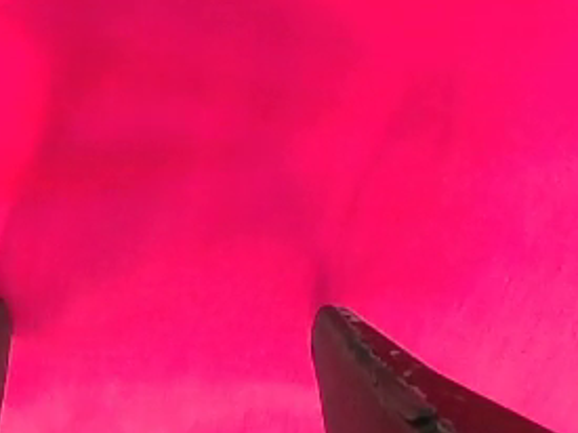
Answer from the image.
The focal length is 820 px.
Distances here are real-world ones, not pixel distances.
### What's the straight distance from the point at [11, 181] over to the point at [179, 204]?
30 mm

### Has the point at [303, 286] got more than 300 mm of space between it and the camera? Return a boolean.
False

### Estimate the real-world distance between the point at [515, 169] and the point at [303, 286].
42 mm

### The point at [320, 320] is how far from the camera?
149 mm

